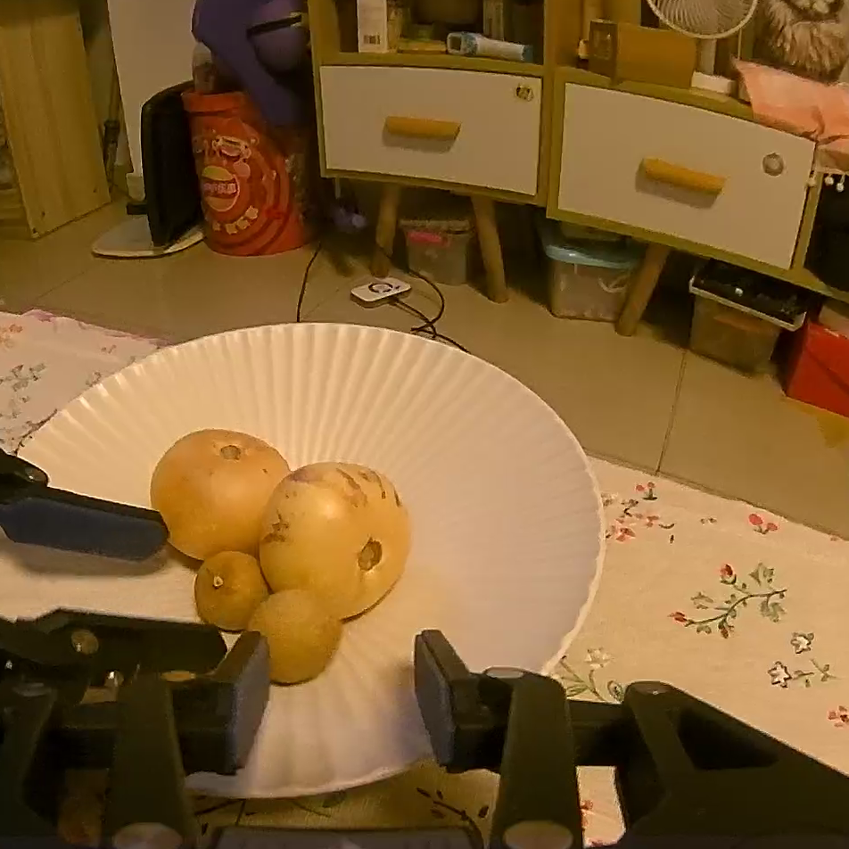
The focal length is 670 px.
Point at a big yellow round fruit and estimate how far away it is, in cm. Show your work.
Pixel: (214, 481)
Edges: (185, 554), (237, 432)
Apparent size = √((237 - 185)² + (554 - 432)²) = 133 px
Physical size ≈ 4.6 cm
Depth = focal length × physical size / apparent size = 670 × 4.6 / 133 = 23.2 cm
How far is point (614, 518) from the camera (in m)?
0.25
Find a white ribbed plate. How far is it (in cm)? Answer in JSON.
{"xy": [491, 477], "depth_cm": 23.8}
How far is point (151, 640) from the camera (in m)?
0.16
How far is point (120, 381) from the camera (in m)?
0.27
